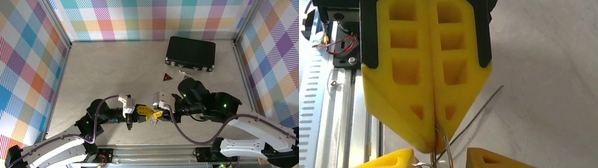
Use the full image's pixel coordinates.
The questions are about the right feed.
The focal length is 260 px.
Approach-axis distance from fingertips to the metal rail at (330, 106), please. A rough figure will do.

Roughly 27cm

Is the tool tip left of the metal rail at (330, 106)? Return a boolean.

False

